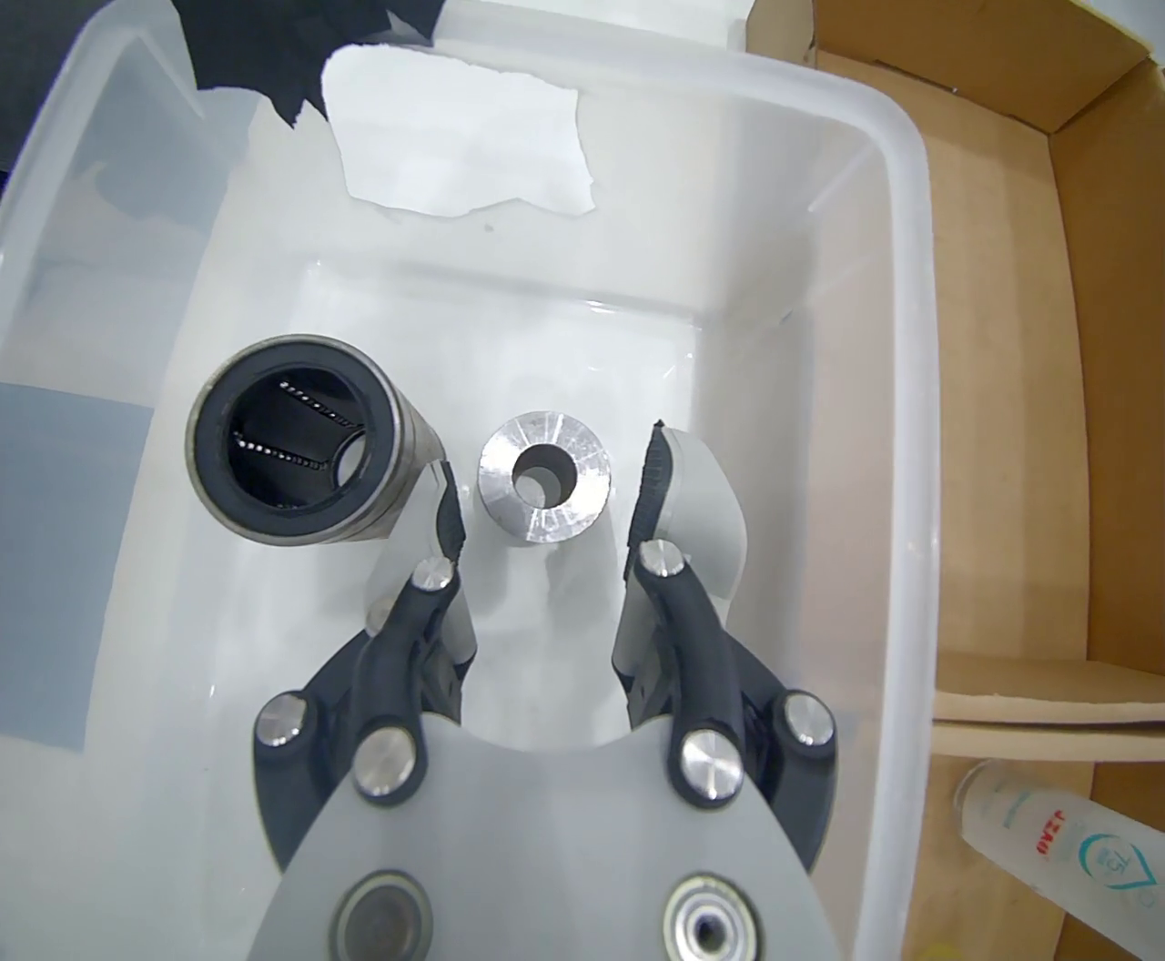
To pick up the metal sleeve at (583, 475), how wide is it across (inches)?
That'd be about 1.5 in.
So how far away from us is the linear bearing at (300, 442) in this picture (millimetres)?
137 mm from the camera.
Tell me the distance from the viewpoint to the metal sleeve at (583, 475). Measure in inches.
Approximately 5.0 in.
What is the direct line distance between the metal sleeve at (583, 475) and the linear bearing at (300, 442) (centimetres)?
approx 9.1 cm
